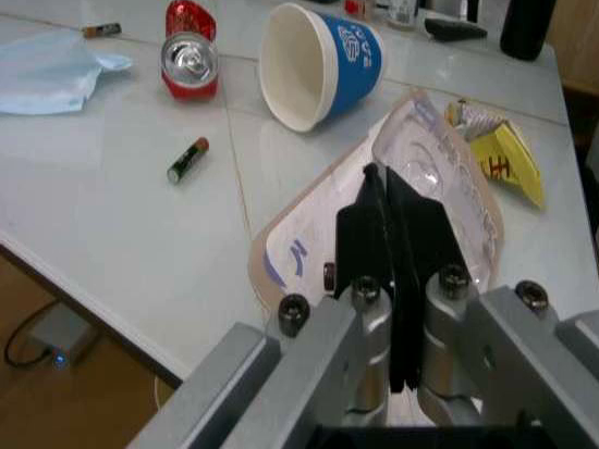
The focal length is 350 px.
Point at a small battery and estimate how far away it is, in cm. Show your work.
Pixel: (187, 159)
Endpoints: (168, 180), (206, 138)
Apparent size = sqrt((206 - 168)^2 + (180 - 138)^2) = 57 px
Physical size: about 4.1 cm
Depth = focal length * physical size / apparent size = 350 * 4.1 / 57 = 25.2 cm
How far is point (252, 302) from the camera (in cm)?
19.5
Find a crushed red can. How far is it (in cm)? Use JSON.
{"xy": [186, 48], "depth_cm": 34.8}
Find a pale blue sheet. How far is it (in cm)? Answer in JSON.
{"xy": [48, 71], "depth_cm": 35.8}
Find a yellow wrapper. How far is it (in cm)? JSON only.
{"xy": [503, 150], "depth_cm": 29.3}
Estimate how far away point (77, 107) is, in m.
0.32
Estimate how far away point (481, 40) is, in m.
0.67
